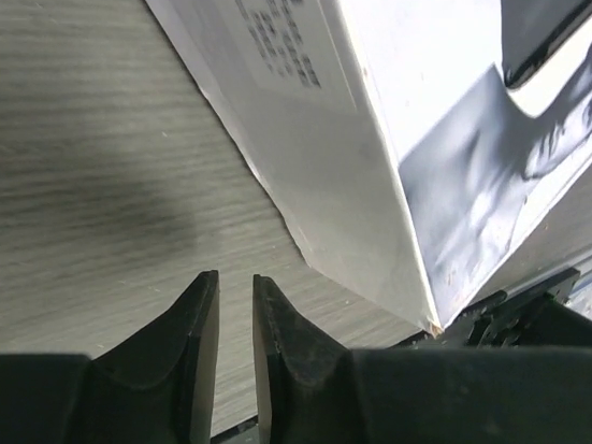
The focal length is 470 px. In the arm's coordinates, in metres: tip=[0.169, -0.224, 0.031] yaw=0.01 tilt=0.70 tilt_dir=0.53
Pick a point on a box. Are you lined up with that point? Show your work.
Box: at (423, 92)
Where the gripper would land if lowered straight down: (197, 252)
Offset right in the image: about 0.020 m
Offset up in the image: about 0.067 m
Image right, in the arm's axes = (cos(yaw), sin(yaw)) = (cos(0.01), sin(0.01)) = (1.000, 0.010)
Image up, in the arm's axes = (-sin(yaw), cos(yaw)) = (-0.010, 1.000)
Move = offset right * image right + offset up * image up = 0.020 * (1.000, 0.010) + 0.067 * (-0.010, 1.000) = (0.019, 0.067) m
Goal = tip + move = (0.169, -0.224) + (0.019, 0.067) = (0.188, -0.157) m
Length of the move = sqrt(0.019^2 + 0.067^2) = 0.070 m
Lined up (within 0.02 m)? 0.070 >= 0.02, so no
